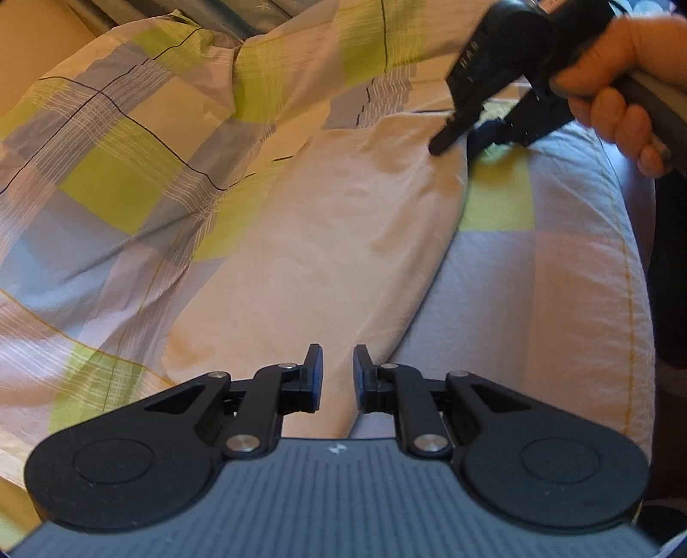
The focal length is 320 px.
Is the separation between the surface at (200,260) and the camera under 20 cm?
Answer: no
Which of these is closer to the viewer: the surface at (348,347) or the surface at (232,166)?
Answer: the surface at (348,347)
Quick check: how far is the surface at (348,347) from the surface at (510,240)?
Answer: 13 cm
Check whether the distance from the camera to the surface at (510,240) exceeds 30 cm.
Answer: no
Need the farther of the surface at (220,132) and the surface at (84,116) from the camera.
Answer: the surface at (220,132)
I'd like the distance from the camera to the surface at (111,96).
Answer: 37 cm
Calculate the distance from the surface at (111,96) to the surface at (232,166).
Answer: 27 cm
